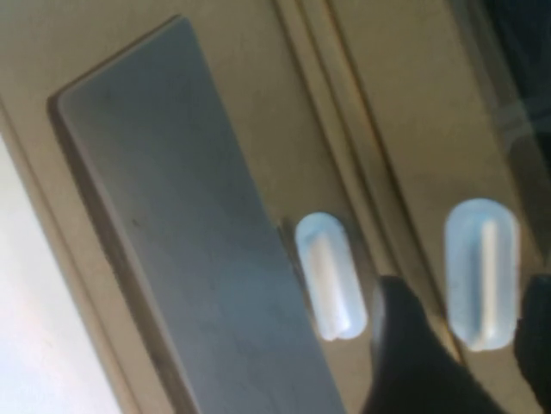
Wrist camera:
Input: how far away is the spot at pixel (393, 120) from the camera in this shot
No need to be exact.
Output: Estimated at 5in.
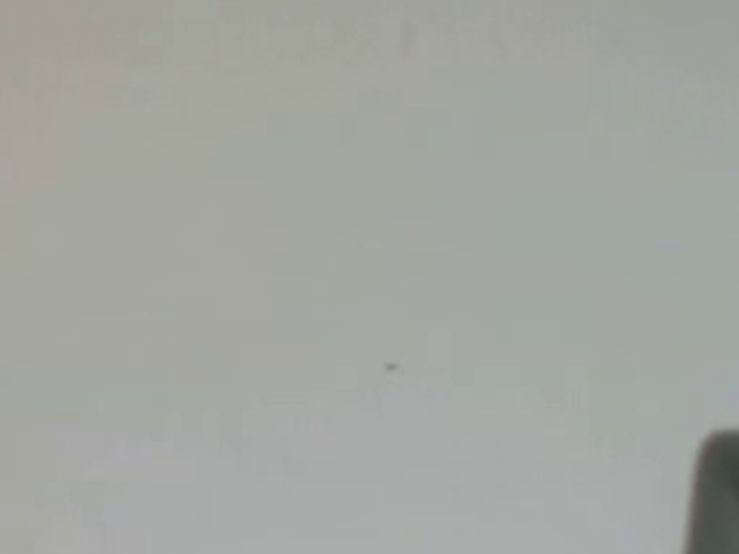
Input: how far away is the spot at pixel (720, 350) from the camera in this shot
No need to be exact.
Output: Estimated at 18in.
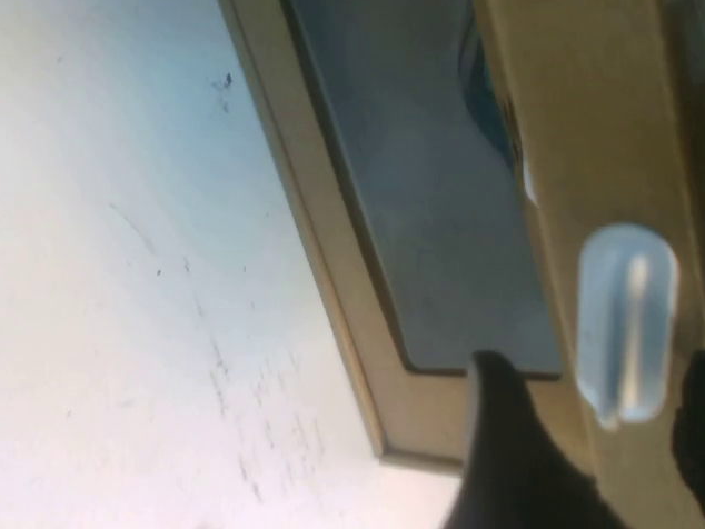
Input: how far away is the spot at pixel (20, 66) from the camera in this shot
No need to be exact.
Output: Estimated at 8in.
